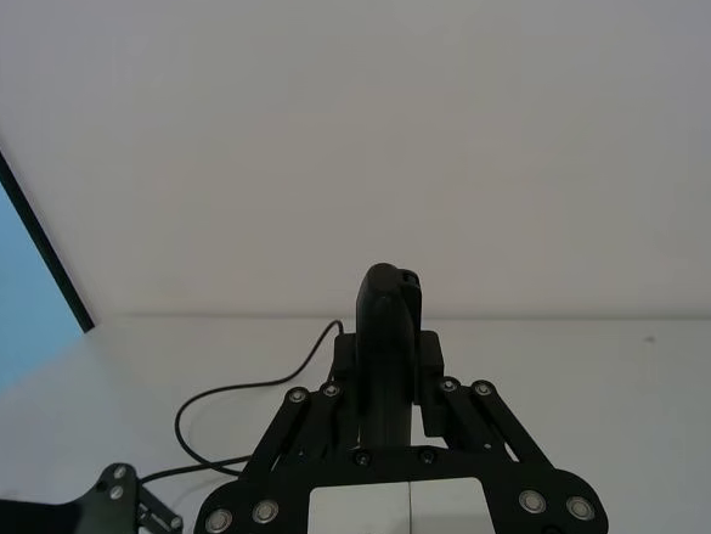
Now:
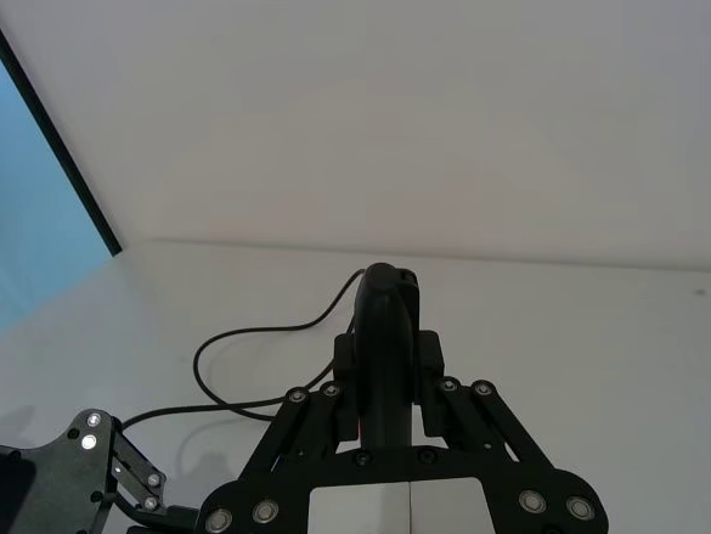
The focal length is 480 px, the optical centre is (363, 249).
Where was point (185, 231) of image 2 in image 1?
[162, 301]
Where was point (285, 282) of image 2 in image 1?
[262, 341]
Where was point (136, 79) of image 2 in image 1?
[112, 159]
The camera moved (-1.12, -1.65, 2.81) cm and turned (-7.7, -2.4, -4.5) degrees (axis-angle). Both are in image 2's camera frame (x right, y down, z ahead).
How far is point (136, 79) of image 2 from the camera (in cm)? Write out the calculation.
Match in image 1: (112, 159)
Lens distortion: small
Without the rotation = (112, 159) rotated by (7.7, 2.4, 4.5) degrees = (139, 73)
Parallax in y = 73 − 79 = -6 px, too small to triangulate
Estimated depth ≈ 59.6 cm
